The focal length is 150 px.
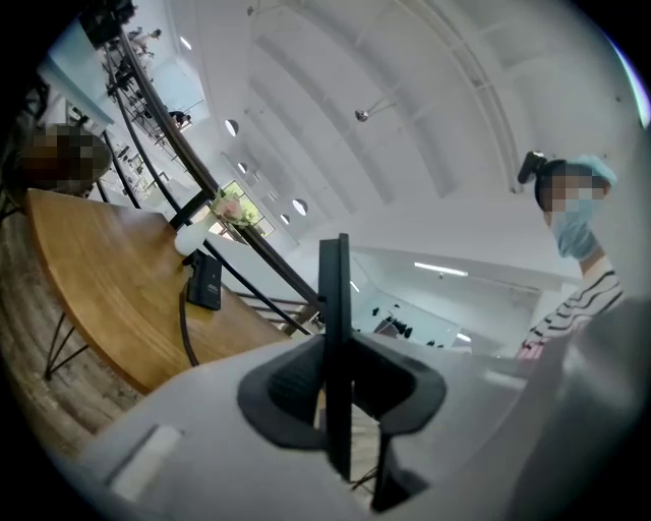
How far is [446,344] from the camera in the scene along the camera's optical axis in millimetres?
2942

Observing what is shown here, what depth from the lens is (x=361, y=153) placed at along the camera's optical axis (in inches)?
139.10

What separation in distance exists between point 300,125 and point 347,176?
2208 mm

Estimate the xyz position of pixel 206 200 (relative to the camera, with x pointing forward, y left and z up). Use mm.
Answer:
(758, 753, 362)

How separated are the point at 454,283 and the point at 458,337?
1371mm

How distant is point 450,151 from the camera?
2.057 meters

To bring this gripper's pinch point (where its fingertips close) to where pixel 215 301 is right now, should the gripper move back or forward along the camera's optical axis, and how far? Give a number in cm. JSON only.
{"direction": "forward", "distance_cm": 44.9}

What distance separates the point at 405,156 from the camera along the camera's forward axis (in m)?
2.816

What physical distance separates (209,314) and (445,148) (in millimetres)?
3852

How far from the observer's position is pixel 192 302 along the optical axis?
47.0cm

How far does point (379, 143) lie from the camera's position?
2.989 meters

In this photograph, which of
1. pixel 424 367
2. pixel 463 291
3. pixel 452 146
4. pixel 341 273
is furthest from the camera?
pixel 463 291

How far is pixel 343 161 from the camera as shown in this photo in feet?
13.290

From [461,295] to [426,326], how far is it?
3.978ft

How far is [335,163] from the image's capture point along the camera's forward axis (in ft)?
14.054

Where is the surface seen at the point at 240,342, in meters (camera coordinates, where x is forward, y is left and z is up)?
(0.561, 0.386, -0.355)

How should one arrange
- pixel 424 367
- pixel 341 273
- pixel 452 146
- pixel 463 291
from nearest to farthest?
1. pixel 424 367
2. pixel 341 273
3. pixel 452 146
4. pixel 463 291

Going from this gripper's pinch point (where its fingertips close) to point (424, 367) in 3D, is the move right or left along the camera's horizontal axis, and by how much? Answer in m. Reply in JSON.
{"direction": "right", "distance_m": 0.035}

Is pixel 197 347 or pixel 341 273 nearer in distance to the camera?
pixel 341 273

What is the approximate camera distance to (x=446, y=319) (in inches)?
128.52

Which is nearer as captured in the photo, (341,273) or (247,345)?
(341,273)

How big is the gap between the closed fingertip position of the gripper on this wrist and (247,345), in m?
0.688

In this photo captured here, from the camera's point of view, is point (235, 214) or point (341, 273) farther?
point (235, 214)

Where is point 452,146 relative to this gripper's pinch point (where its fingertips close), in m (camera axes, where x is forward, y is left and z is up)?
(1.844, -2.194, 2.121)

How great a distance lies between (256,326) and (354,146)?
4442 mm

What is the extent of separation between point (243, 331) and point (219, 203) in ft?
2.034

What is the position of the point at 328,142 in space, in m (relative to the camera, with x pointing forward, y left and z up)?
(3.860, 0.067, 3.430)
